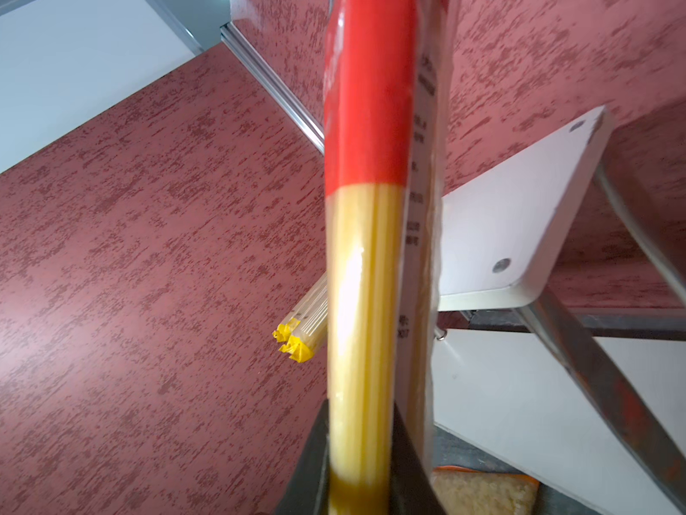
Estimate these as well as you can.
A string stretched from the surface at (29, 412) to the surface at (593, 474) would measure 86cm.
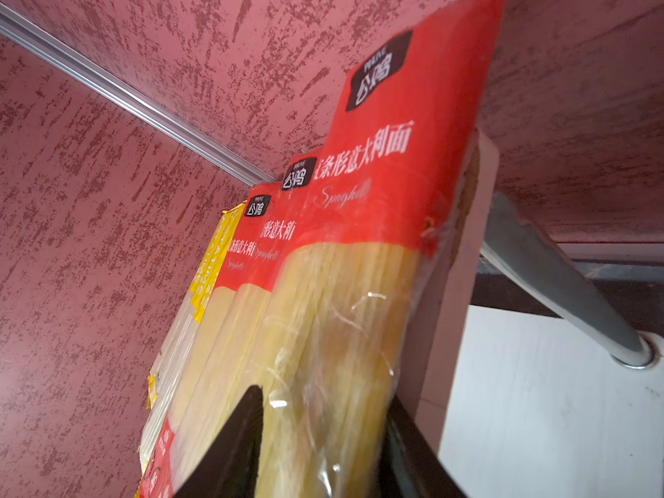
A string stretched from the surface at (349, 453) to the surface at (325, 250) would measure 6cm.
